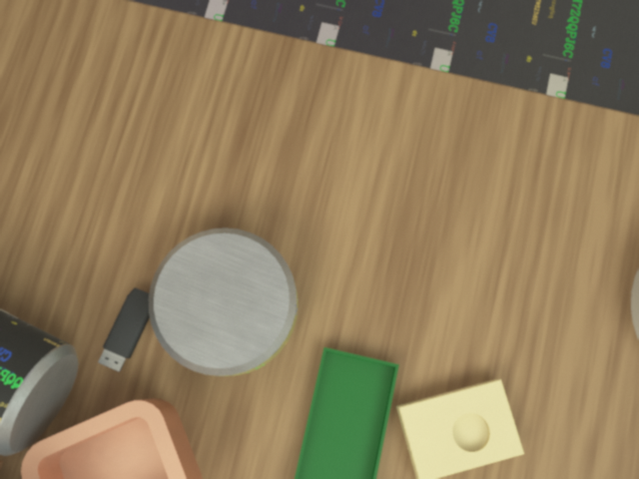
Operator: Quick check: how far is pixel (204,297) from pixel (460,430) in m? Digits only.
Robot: 0.17
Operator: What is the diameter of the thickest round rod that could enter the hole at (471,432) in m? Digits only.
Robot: 0.02
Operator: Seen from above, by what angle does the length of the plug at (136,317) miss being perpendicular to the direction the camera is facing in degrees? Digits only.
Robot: 67
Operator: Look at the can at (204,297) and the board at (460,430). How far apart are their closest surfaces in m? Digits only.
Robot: 0.08
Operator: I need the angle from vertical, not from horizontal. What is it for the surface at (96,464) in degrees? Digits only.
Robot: 90
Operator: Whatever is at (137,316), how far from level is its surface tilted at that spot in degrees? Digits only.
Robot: 1
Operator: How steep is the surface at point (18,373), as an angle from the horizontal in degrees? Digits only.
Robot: 22
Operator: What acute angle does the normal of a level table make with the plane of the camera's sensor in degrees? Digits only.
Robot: 78
